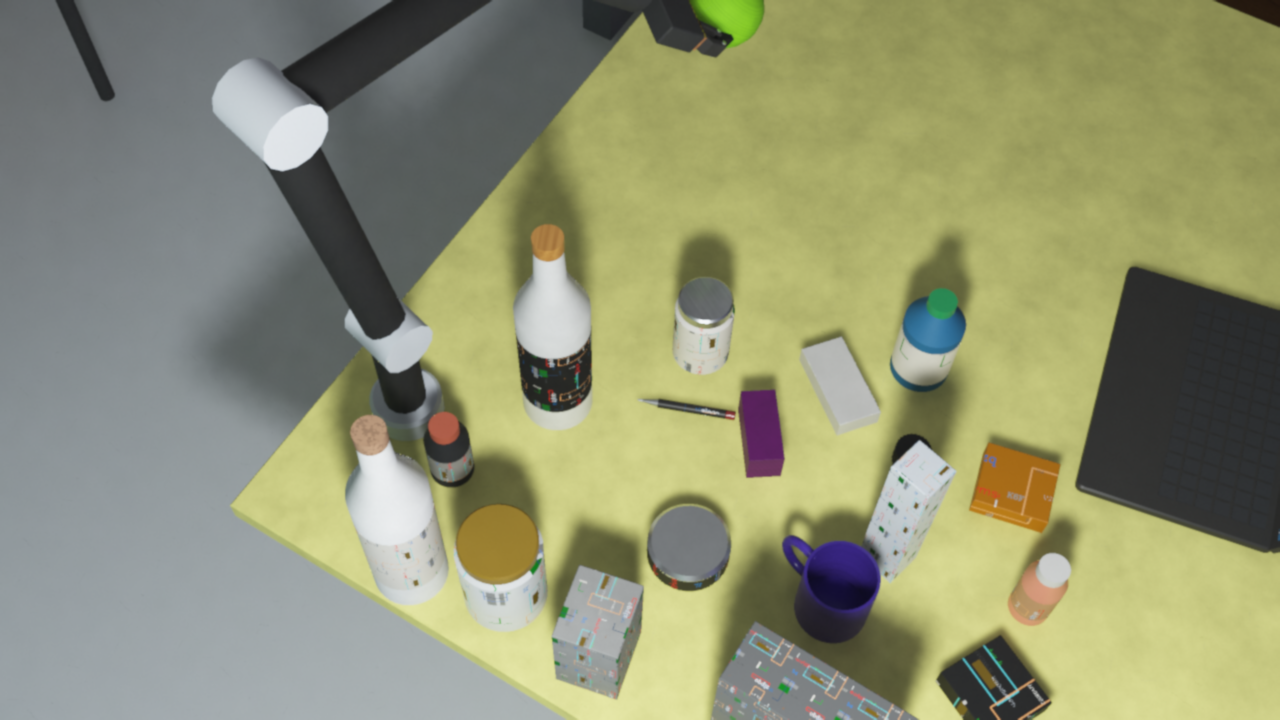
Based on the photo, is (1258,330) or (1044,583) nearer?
(1044,583)

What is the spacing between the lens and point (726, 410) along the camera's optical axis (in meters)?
1.543

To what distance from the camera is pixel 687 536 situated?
143.7cm

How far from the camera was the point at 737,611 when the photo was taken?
1434 millimetres

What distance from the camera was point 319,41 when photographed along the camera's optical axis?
2724 mm

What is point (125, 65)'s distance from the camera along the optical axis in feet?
8.806

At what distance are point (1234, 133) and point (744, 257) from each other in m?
0.645

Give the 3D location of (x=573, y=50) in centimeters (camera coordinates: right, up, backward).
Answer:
(-12.7, 59.1, -272.4)

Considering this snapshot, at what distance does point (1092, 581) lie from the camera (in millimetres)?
1458

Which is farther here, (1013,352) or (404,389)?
(1013,352)

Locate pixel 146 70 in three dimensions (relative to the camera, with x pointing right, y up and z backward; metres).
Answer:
(-0.927, 0.544, -2.679)

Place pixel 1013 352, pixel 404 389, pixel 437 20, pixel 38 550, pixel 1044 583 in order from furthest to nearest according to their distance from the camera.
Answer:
pixel 38 550
pixel 1013 352
pixel 404 389
pixel 1044 583
pixel 437 20

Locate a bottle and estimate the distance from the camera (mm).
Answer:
[553,337], 1375 mm

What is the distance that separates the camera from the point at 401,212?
2520mm

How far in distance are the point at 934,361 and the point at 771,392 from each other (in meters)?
0.176

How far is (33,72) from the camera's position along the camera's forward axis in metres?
2.671

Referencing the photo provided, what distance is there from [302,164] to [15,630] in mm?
1332

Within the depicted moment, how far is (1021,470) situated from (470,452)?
22.62 inches
